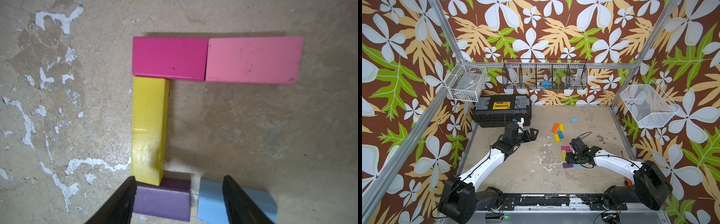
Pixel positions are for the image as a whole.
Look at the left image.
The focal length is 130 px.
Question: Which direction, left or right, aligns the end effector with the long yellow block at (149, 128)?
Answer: left

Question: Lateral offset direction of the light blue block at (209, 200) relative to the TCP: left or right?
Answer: right

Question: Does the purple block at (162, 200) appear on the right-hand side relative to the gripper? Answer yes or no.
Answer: no

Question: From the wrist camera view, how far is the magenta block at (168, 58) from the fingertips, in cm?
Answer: around 8.9 cm

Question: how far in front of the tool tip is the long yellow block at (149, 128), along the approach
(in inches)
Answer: around 1.1 in

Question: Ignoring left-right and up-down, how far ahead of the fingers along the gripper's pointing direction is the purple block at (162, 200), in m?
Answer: around 0.006 m

